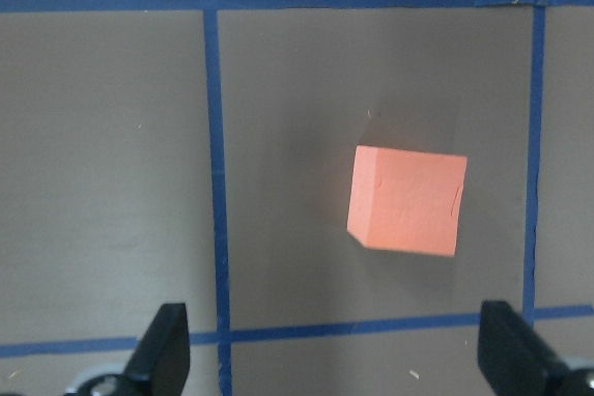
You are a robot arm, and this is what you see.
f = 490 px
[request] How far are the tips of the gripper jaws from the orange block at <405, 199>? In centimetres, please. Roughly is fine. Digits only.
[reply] 16
